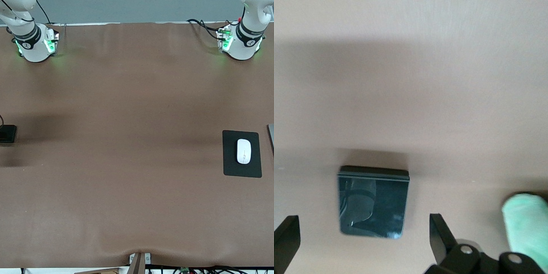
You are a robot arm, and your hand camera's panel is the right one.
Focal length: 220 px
In 3D, how far are the fingertips from the phone seen at (364, 218) (inches)?
3.5
